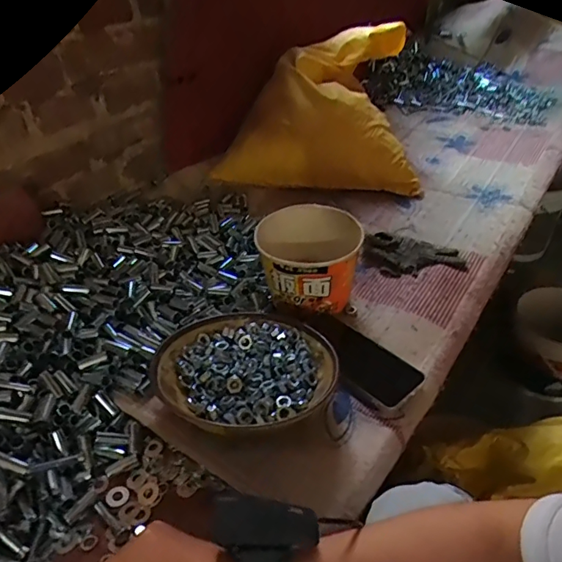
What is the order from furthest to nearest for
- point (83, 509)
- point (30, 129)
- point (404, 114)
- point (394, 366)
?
point (404, 114) > point (30, 129) > point (394, 366) > point (83, 509)

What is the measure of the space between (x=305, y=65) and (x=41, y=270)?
2.130 feet

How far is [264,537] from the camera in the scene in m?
0.32

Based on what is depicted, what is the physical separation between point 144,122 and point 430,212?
1.771ft

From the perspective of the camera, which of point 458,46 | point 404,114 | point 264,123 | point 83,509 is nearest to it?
point 83,509

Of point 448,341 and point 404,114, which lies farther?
point 404,114

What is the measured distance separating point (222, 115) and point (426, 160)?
18.51 inches

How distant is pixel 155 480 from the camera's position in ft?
1.57

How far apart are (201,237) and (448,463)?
1.739 ft

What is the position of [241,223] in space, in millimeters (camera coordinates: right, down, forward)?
(-69, -100, 835)

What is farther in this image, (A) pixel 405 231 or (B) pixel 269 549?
(A) pixel 405 231

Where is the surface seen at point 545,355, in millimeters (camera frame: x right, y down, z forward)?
(572, 160, 1035)

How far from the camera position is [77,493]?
467 millimetres

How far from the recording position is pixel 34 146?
28.35 inches

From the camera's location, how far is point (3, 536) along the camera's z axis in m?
0.42

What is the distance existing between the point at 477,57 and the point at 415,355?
131.4 centimetres

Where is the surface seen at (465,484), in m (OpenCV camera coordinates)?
(0.283, 0.313, 0.736)

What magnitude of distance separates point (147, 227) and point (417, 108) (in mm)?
954

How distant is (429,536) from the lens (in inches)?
12.93

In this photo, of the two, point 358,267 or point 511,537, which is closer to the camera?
point 511,537

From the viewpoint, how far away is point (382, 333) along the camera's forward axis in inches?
24.66

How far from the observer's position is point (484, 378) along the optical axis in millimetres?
1119

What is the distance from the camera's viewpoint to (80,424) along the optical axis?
1.664 ft
